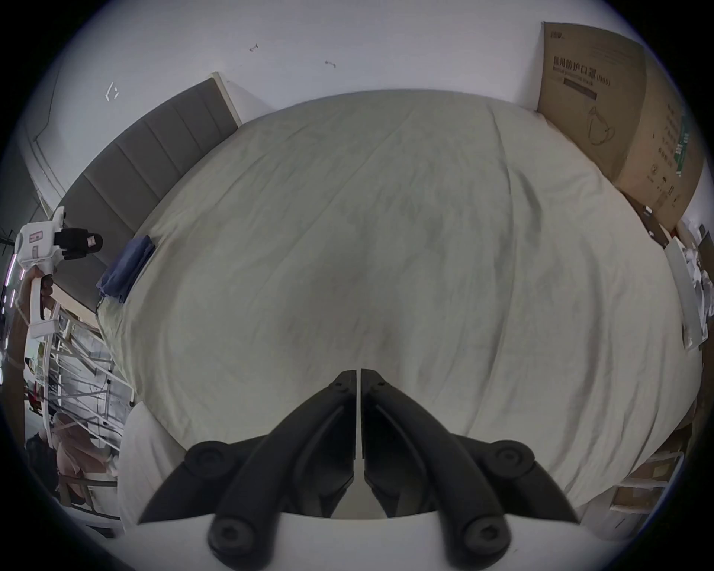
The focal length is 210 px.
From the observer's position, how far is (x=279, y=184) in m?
0.309

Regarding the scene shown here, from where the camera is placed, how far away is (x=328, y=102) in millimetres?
611

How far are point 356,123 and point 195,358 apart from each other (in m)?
0.545

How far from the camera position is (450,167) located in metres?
0.258

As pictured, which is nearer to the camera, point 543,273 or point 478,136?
point 543,273

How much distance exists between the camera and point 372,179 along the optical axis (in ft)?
0.875

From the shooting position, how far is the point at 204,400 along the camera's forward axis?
159mm

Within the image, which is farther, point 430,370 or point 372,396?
point 430,370

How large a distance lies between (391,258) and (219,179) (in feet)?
1.569

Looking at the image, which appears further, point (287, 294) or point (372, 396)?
point (287, 294)

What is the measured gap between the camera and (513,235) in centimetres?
18.5

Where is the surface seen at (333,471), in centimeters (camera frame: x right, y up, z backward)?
(-0.9, -7.2, -6.0)

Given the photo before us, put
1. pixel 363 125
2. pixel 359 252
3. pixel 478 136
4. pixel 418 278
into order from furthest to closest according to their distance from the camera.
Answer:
pixel 363 125 > pixel 478 136 > pixel 359 252 > pixel 418 278

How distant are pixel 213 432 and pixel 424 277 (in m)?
0.254

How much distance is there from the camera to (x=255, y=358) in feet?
0.568

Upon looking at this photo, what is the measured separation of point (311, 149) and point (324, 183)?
0.154 m

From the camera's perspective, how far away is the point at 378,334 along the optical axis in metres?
0.166

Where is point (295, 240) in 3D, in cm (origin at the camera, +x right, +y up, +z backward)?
(-7.0, 5.2, -23.3)

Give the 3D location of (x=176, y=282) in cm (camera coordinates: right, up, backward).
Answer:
(-27.7, 0.5, -24.8)

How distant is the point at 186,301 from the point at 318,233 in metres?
0.205

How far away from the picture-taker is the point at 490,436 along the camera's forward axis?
0.109m

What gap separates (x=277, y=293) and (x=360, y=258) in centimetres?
9.0

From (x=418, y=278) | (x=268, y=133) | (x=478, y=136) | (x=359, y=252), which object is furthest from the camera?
(x=268, y=133)
